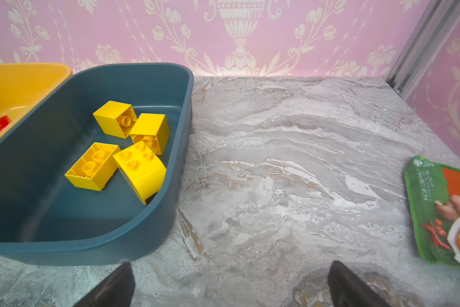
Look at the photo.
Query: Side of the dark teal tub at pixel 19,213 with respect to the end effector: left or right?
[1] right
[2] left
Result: 2
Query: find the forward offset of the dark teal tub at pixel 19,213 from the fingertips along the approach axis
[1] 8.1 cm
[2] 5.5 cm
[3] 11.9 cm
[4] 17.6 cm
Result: 1
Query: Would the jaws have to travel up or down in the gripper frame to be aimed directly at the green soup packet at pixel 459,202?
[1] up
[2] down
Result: 2
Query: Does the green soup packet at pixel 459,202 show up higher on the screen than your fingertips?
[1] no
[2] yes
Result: 2
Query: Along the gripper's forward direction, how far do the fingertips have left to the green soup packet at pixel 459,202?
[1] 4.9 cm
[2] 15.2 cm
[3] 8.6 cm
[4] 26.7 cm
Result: 3
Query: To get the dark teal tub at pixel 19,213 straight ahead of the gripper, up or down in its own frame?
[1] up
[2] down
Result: 2
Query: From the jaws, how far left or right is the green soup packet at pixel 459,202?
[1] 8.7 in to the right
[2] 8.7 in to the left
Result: 1
